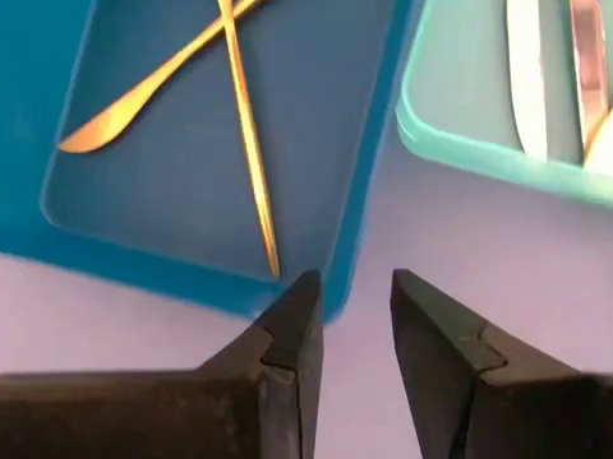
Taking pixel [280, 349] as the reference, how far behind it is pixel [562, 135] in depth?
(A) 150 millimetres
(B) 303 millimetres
A

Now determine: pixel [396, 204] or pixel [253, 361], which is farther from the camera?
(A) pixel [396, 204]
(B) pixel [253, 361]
A

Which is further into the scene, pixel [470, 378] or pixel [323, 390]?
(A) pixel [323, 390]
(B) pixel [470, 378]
A

